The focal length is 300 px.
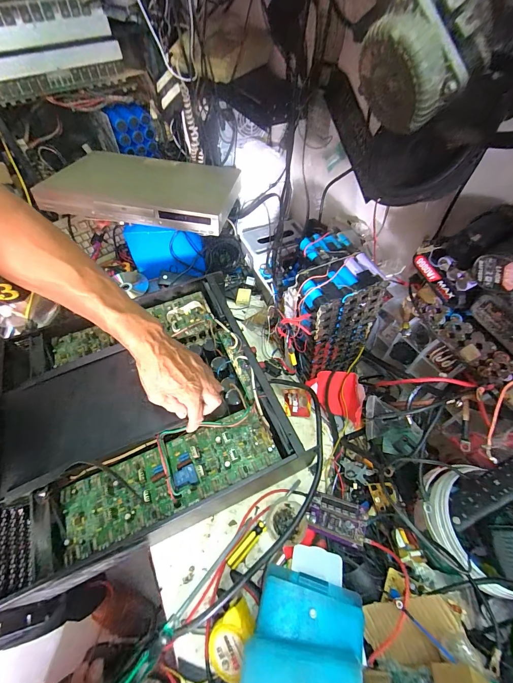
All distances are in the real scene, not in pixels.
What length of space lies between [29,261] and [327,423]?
54.0 centimetres

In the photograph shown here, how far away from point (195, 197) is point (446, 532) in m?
0.730

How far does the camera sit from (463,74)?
0.212m

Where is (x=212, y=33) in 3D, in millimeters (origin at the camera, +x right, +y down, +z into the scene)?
(-96, -670, 641)

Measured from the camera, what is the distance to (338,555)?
44.0 centimetres

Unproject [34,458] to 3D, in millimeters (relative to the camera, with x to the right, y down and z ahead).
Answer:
(-331, 175, 441)

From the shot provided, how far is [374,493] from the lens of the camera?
47.8 cm

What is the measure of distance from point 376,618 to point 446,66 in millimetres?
572

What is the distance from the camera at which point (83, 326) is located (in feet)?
2.012

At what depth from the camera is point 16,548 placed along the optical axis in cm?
42.2

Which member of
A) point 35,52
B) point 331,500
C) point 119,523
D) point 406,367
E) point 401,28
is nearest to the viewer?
point 401,28

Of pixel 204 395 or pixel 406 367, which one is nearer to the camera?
pixel 204 395

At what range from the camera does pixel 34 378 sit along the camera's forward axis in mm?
520

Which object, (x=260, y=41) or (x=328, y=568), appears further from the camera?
(x=260, y=41)

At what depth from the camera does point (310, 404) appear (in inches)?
23.94

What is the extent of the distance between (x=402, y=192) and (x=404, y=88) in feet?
0.556

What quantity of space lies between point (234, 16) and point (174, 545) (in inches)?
43.76

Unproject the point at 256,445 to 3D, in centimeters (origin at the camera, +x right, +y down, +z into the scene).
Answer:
(0.0, 16.8, 47.7)

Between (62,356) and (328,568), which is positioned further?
(62,356)

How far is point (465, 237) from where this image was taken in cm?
35.9

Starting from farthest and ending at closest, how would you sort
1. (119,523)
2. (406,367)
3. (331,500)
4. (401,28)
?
(406,367) → (331,500) → (119,523) → (401,28)

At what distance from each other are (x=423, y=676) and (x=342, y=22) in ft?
2.973

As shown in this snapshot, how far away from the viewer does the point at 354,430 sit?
59.9cm
